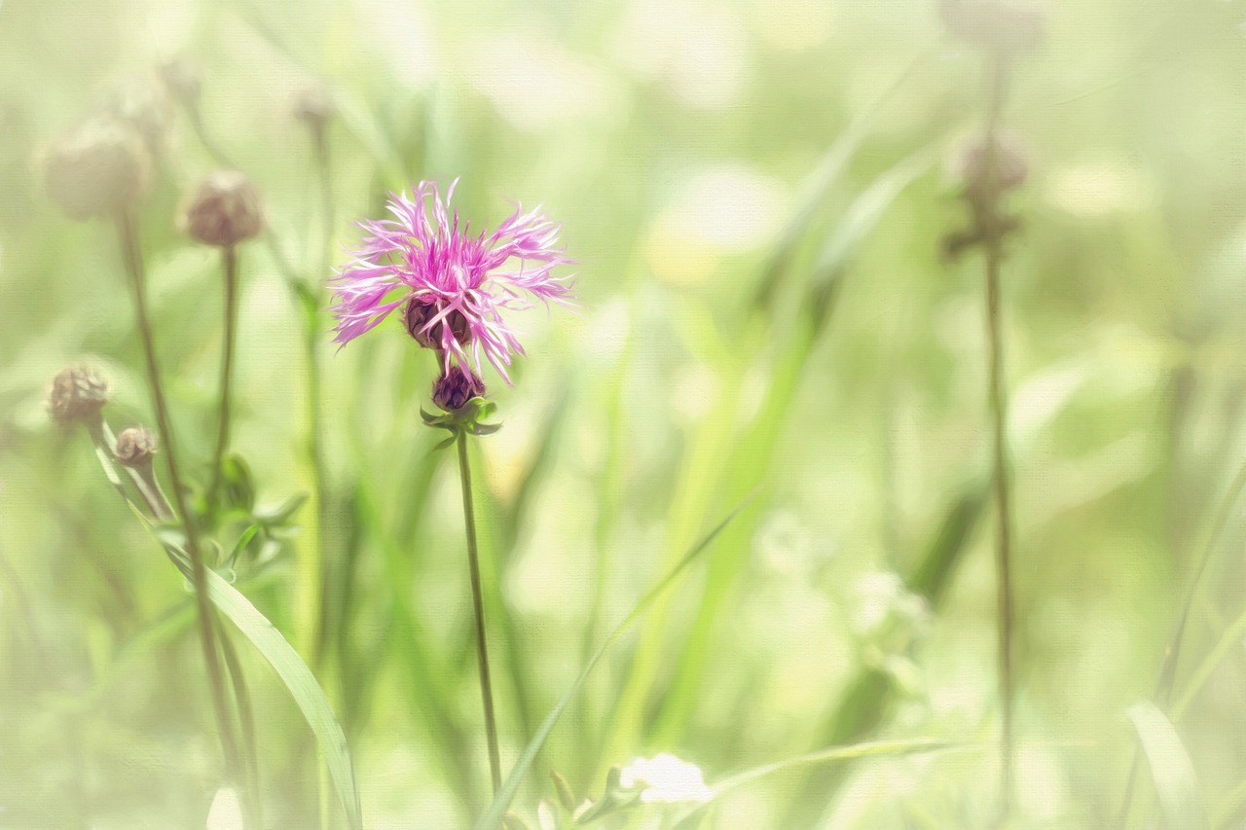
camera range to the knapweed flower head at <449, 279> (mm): 196
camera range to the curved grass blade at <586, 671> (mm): 202
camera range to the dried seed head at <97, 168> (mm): 212
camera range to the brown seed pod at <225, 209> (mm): 225
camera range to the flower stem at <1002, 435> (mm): 243
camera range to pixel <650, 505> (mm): 252
